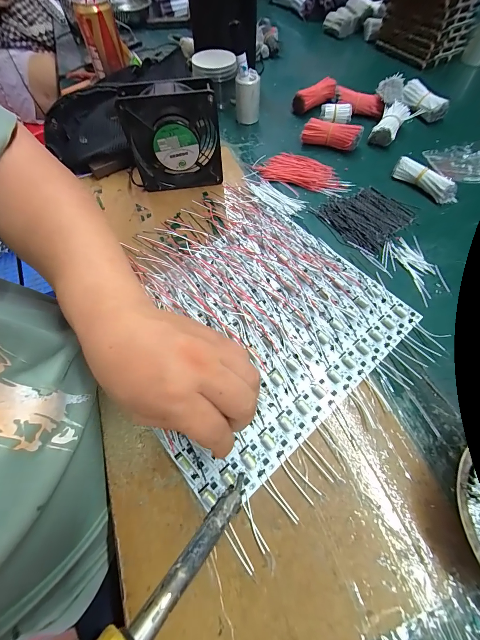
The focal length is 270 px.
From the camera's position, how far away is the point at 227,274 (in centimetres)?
33.2

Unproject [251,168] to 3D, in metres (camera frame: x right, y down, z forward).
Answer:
(0.018, -0.246, 0.440)

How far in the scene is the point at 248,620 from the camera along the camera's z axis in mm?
193

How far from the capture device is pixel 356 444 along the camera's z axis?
24.4 cm

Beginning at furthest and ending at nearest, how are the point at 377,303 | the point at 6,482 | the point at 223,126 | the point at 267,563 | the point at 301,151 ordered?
the point at 223,126
the point at 301,151
the point at 377,303
the point at 267,563
the point at 6,482

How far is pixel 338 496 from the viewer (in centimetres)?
22.6

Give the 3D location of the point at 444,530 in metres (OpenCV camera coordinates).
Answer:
(0.160, 0.164, 0.213)

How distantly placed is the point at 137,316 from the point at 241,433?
0.142m

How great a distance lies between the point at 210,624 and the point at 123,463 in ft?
0.429

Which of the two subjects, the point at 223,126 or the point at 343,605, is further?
the point at 223,126

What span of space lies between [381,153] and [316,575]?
1.818ft

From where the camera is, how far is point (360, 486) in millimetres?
229

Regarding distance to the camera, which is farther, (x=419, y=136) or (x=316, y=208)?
(x=419, y=136)

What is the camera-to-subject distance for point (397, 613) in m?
0.192

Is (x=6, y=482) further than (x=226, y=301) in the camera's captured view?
No

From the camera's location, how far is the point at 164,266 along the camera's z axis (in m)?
0.337

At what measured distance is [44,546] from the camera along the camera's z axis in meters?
0.223

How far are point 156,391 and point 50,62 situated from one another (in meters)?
1.359

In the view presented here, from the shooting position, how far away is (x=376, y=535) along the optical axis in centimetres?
21.3

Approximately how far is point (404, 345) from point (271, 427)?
166mm

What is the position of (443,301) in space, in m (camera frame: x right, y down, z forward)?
(0.236, -0.022, 0.316)

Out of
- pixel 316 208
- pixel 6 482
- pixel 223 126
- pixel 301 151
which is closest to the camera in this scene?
pixel 6 482

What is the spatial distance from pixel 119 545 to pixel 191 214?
37.4 centimetres
